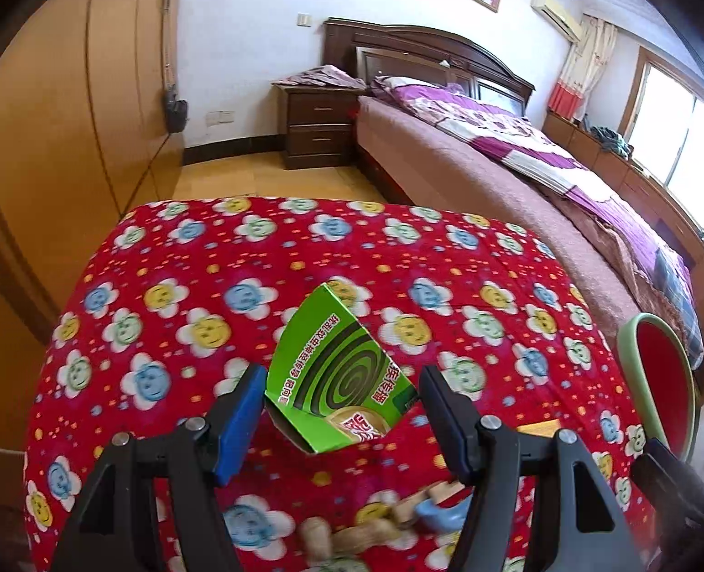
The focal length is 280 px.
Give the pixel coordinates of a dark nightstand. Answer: (320, 127)
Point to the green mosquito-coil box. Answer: (334, 377)
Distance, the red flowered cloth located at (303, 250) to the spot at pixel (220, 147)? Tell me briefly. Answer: Close to 1755 mm.
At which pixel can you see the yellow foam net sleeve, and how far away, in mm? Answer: I don't see any yellow foam net sleeve in this image.
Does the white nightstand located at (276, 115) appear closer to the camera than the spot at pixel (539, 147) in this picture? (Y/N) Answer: I'd need a view that shows the white nightstand, and this one doesn't.
